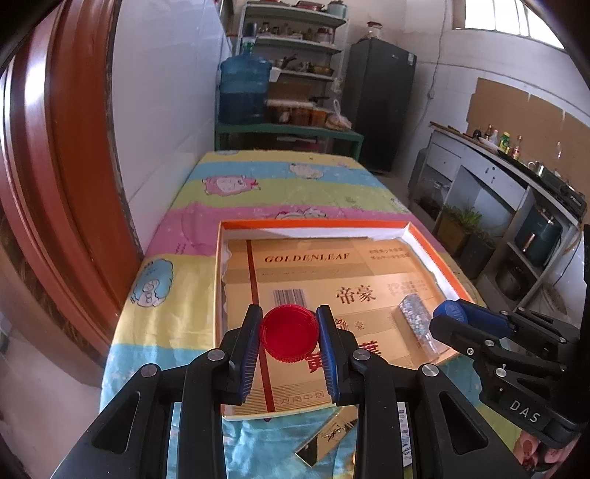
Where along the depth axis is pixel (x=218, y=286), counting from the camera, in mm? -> 209 mm
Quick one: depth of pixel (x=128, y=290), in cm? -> 22.4 cm
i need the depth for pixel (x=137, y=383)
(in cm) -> 5.6 cm
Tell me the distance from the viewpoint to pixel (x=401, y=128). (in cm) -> 198.9 cm
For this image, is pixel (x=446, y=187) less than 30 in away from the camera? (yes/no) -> no
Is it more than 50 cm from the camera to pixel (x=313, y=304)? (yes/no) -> no
